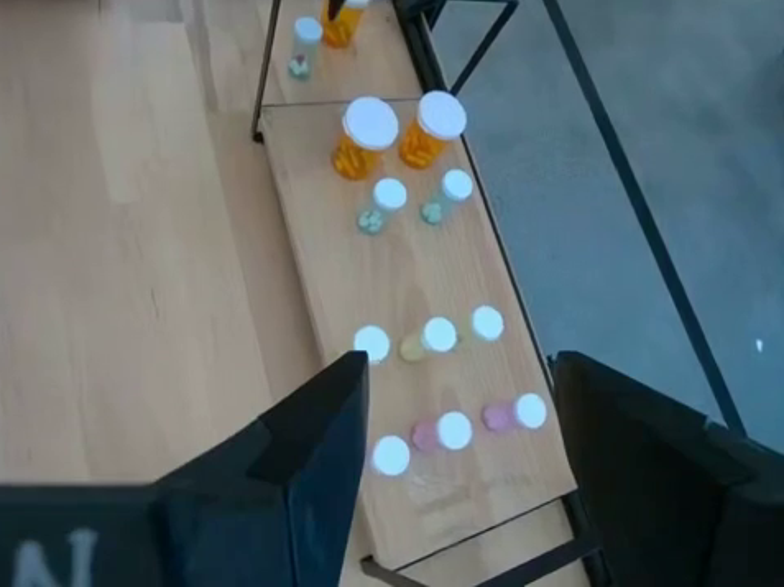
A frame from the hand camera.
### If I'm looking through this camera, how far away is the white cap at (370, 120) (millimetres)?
~431 mm.

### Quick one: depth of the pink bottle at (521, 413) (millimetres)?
~404 mm.

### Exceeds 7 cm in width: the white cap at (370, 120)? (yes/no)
No.

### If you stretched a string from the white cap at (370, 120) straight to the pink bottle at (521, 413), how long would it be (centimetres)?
~26.1 cm.

